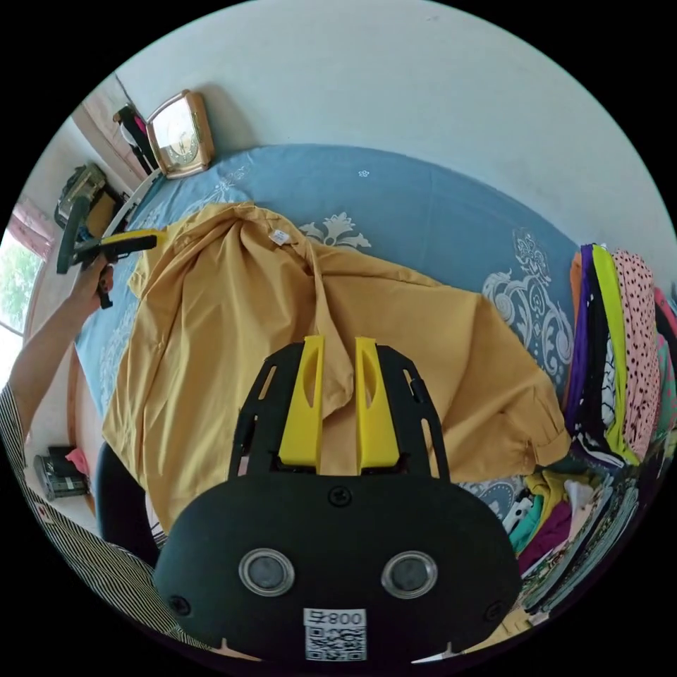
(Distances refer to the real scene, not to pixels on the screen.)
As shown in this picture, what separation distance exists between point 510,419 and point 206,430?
50.0 cm

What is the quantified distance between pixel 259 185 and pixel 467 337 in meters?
0.593

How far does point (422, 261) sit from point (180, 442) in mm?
545

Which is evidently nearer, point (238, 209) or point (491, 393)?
point (491, 393)

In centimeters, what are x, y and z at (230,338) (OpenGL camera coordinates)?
(-18.8, 0.6, -30.8)

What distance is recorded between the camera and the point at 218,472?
0.258m

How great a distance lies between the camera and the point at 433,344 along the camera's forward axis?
266 millimetres

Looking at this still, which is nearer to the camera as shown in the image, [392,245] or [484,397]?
[484,397]

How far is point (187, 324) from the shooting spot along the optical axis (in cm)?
30.7

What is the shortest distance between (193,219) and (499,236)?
76.2cm

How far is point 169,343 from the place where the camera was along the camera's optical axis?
321 mm

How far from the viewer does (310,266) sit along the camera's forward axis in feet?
0.975

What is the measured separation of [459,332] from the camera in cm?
24.4

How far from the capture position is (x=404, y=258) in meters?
0.315

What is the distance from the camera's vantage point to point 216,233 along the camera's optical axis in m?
0.348

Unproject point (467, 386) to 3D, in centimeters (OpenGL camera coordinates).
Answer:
(18.5, -6.3, -24.9)

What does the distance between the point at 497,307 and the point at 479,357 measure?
4.36 inches

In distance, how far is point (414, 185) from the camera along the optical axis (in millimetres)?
345

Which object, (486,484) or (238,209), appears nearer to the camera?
(486,484)

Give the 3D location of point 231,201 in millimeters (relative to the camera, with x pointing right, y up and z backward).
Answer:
(-296, 385, -411)

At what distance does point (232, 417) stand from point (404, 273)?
351 millimetres
